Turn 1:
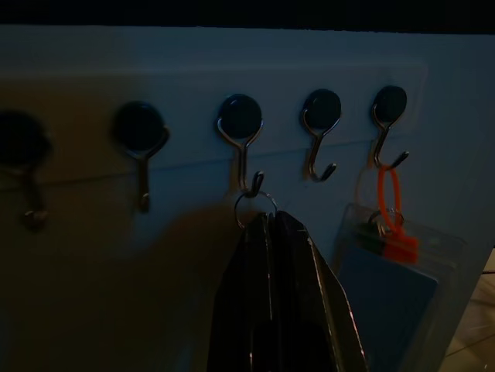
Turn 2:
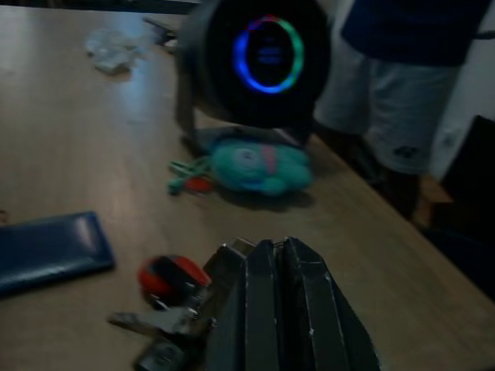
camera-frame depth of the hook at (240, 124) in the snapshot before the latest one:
0.104 m
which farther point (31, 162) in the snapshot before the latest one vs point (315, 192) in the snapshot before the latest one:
point (315, 192) in the snapshot before the latest one
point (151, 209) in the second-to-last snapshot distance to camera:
0.098 m
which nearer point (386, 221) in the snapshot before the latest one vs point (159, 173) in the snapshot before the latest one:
point (159, 173) in the snapshot before the latest one
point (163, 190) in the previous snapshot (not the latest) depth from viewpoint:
0.096 m
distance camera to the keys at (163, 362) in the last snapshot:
0.212 m
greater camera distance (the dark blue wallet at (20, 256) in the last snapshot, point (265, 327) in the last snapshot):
the dark blue wallet at (20, 256) in the last snapshot
